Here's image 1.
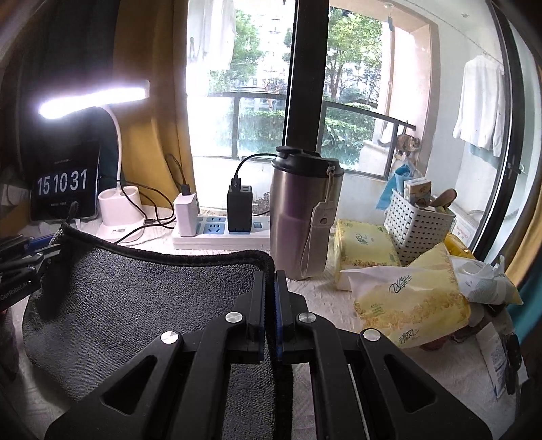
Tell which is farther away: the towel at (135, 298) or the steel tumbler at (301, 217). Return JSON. {"result": "steel tumbler"}
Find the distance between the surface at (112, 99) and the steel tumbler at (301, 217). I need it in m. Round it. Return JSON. {"result_m": 0.27}
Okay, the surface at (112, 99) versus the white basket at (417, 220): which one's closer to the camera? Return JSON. {"result": "surface at (112, 99)"}
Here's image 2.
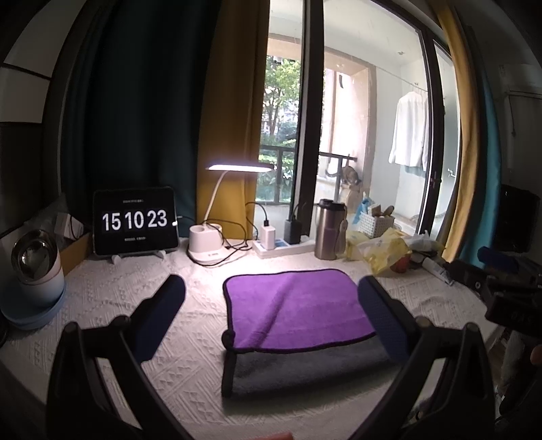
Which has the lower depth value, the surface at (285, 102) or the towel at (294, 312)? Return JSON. {"result": "towel at (294, 312)"}
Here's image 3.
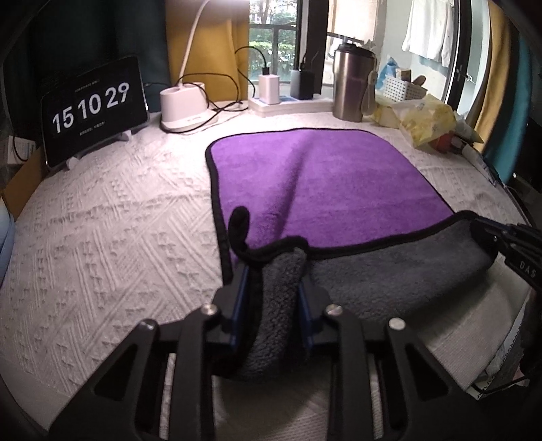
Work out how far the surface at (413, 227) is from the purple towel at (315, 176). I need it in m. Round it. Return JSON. {"result_m": 0.12}
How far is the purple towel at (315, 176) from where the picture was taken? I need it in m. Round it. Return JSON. {"result_m": 0.22}
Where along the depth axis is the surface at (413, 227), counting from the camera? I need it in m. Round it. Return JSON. {"result_m": 0.17}
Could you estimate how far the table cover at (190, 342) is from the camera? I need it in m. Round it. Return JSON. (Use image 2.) {"result_m": 0.26}
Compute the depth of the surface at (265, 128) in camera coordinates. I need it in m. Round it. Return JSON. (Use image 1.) {"result_m": 1.70}
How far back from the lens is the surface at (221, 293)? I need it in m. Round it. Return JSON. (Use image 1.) {"result_m": 0.14}
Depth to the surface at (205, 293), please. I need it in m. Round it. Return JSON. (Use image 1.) {"result_m": 0.14}
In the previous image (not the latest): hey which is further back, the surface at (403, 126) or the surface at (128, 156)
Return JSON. {"result": "surface at (403, 126)"}
